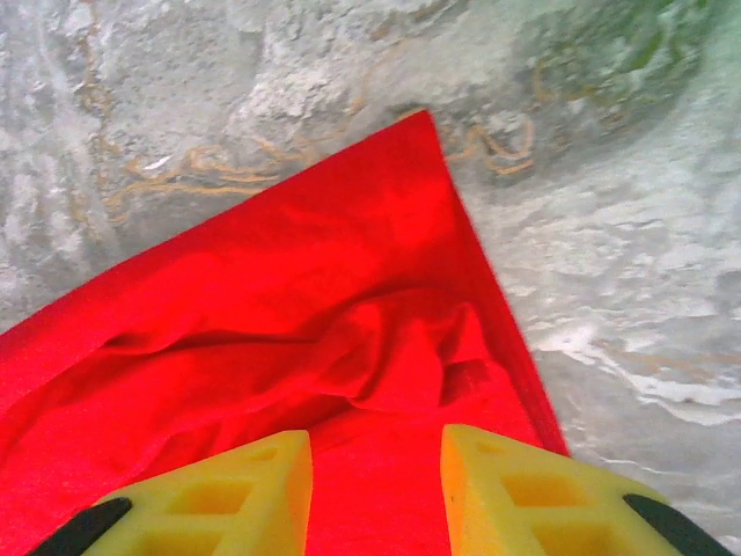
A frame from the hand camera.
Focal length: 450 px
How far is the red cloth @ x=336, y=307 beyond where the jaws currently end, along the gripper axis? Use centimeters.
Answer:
7.0
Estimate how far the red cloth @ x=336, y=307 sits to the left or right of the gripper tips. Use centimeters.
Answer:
left: 1.3
